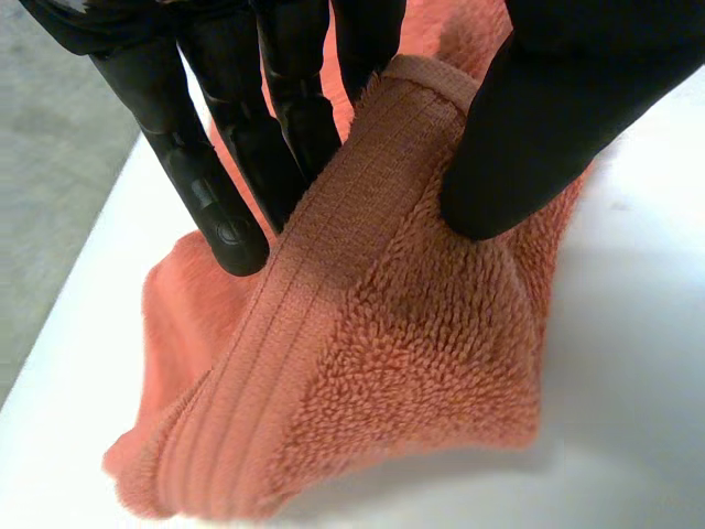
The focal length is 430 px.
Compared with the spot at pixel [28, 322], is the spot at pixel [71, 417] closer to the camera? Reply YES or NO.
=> YES
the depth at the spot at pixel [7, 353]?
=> 50.4 centimetres
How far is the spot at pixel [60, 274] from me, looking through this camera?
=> 53.9 centimetres
